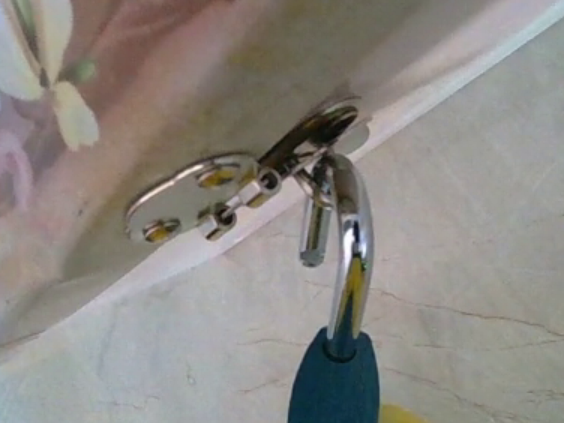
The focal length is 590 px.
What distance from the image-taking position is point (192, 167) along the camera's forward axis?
7.4cm

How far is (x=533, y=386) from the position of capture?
0.431 feet

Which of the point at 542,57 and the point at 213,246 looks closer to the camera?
the point at 542,57

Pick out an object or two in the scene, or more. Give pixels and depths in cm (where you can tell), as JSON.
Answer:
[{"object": "pink box", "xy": [17, 51]}, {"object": "blue padlock", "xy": [332, 411], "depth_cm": 7.7}]

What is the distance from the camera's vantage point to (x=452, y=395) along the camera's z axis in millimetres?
149

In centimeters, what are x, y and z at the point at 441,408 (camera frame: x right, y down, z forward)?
(4.3, 5.3, 15.3)

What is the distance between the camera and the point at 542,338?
0.127 metres

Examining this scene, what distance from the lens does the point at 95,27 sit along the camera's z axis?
0.208ft

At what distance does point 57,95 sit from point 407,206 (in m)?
0.091

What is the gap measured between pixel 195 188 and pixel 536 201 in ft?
0.247

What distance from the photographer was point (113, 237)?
0.088 meters

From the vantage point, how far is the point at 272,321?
0.637ft

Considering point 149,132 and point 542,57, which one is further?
point 542,57

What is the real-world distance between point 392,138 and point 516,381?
0.064 metres

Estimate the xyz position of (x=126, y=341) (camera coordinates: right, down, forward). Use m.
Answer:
(-0.072, 0.061, 0.277)

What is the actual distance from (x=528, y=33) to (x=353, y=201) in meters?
0.056

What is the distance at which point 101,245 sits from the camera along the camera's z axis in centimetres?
8.9

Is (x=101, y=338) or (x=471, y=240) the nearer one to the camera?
(x=471, y=240)
